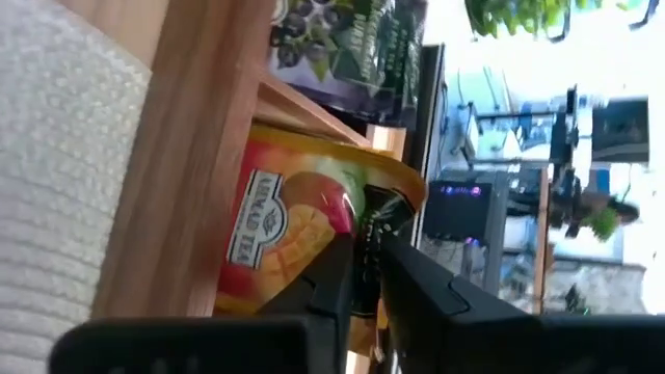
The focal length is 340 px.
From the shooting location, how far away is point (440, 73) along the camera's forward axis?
325 mm

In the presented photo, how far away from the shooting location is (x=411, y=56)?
15.1 centimetres

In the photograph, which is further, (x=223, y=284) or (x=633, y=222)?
(x=633, y=222)

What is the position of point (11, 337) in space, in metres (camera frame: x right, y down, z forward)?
(-0.089, 0.041, 0.092)

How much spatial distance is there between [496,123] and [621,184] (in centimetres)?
119.2

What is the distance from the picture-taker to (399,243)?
9.5cm

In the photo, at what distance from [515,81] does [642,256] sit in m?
1.874

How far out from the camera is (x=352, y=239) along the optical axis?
0.100 metres

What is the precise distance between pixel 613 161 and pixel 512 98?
1081mm

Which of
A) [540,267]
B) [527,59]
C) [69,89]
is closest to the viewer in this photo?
[69,89]

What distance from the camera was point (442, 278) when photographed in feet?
0.236

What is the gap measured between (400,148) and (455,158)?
3254 mm

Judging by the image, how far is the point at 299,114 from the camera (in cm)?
11.8

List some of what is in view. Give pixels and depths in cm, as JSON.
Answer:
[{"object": "black sachet", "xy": [348, 43], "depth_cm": 13.6}, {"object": "yellow-brown tea sachet", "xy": [292, 222], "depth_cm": 10.8}, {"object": "wooden wall", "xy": [188, 156], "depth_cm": 10.7}]

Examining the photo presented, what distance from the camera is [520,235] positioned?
3040 millimetres

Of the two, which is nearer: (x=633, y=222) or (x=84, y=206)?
(x=84, y=206)

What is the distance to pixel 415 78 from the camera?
15.4cm

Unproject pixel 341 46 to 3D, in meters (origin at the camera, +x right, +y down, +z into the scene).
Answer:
(0.002, -0.057, 0.134)
